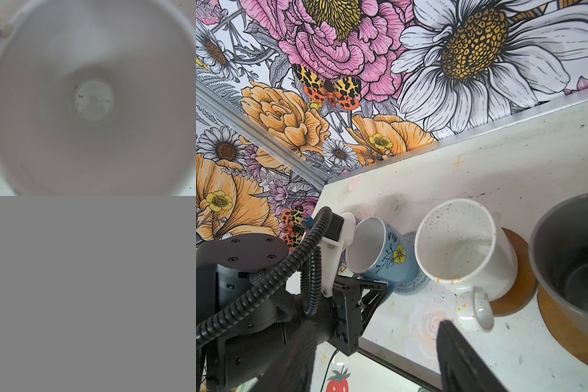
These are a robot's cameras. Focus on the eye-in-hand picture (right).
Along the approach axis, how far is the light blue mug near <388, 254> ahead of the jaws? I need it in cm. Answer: Looks like 17.1 cm.
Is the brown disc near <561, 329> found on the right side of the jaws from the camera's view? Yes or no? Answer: yes
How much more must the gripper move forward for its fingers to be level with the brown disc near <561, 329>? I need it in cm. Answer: The brown disc near <561, 329> is 7.8 cm ahead.
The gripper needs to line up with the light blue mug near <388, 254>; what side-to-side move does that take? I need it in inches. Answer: Just about 0.8 in right.
